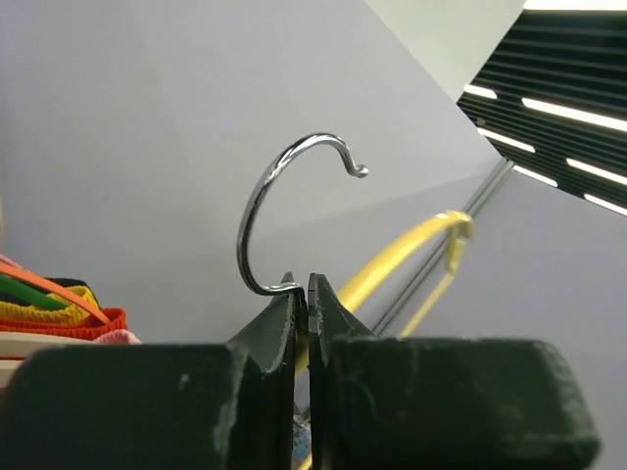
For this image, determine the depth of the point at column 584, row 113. 261.2 cm
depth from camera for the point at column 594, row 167 319.3 cm
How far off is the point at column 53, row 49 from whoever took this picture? 54.7 cm
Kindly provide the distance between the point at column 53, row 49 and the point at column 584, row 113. 309.5 cm
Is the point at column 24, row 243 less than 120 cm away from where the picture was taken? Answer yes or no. Yes
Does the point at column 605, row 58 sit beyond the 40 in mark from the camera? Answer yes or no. Yes
